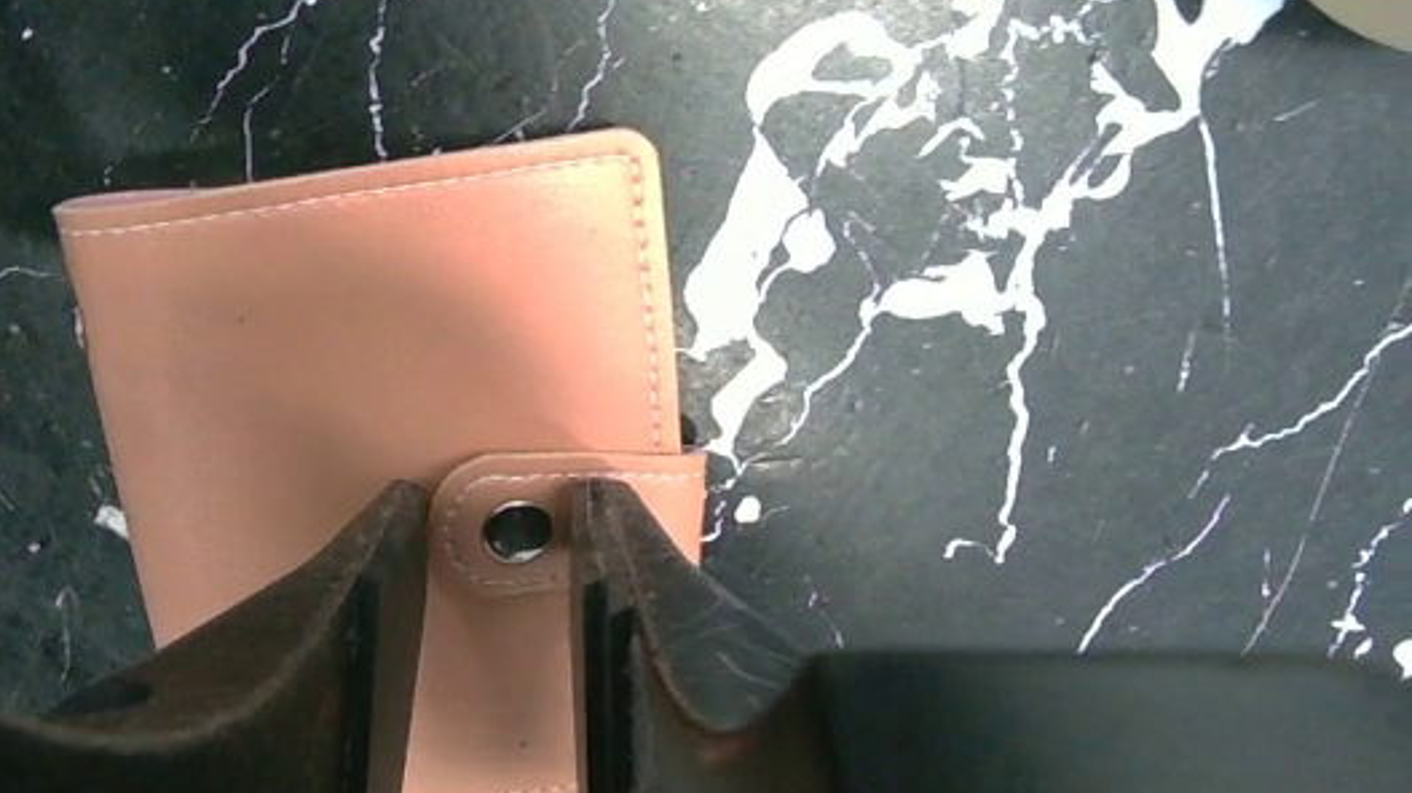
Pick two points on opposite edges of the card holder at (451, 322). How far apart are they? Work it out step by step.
Real size ≈ 7.9 cm
Edges: (129, 530), (680, 445)
Apparent size = sqrt((680 - 129)^2 + (530 - 445)^2) = 558 px
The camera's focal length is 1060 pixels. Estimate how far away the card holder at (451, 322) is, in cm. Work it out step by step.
Depth = focal length * real size / apparent size = 1060 * 7.9 / 558 = 15.0 cm
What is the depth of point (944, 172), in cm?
14.8
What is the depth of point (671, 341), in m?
0.146
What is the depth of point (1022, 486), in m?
0.166
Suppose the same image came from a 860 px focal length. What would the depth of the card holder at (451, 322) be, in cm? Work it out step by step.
Depth = focal length * real size / apparent size = 860 * 7.9 / 558 = 12.2 cm
